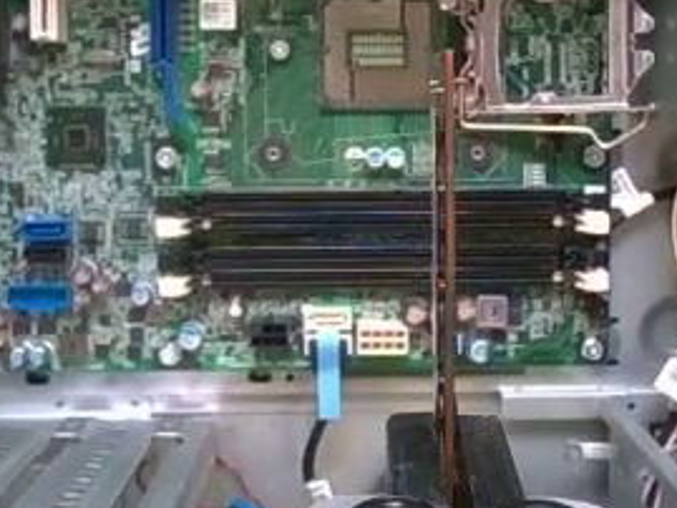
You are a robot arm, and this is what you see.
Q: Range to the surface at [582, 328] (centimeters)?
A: 37.2 centimeters
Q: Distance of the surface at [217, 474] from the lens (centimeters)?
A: 38.0 centimeters
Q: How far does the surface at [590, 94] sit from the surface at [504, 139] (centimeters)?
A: 3.6 centimeters
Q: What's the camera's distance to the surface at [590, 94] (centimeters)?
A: 35.9 centimeters
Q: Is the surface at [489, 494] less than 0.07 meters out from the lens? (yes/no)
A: no
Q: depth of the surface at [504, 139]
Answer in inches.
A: 14.3 inches
